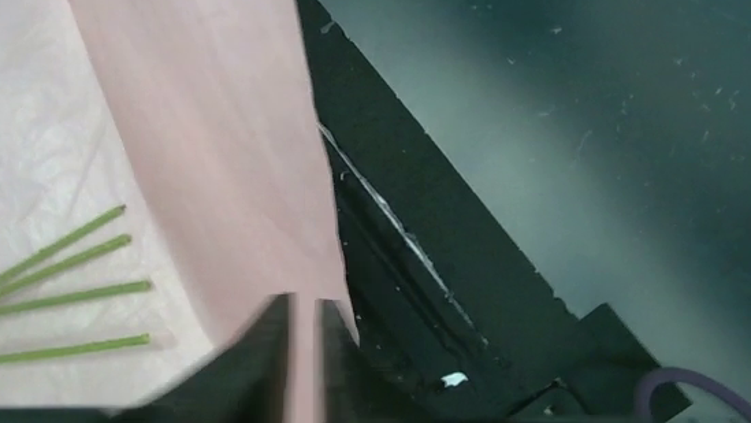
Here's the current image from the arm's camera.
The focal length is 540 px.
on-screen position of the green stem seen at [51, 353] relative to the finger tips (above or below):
Below.
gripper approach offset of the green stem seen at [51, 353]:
8.5 centimeters.
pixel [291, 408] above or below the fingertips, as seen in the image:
Below.
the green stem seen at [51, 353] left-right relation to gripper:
Left.
